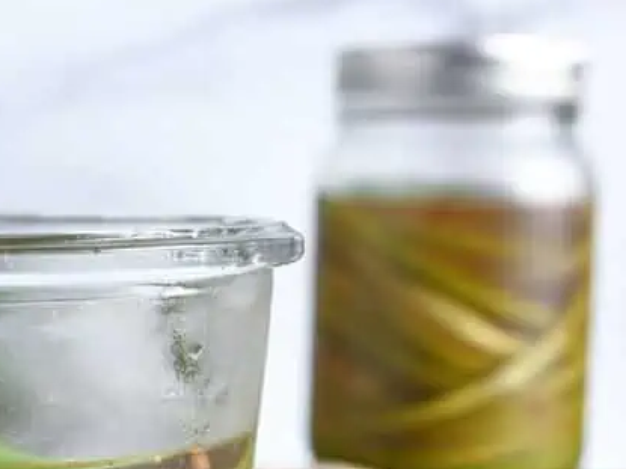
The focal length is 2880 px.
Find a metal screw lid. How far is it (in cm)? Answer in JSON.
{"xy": [462, 77], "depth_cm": 73.8}
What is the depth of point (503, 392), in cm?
74.0
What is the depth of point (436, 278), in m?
0.74
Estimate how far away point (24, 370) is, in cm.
48.5
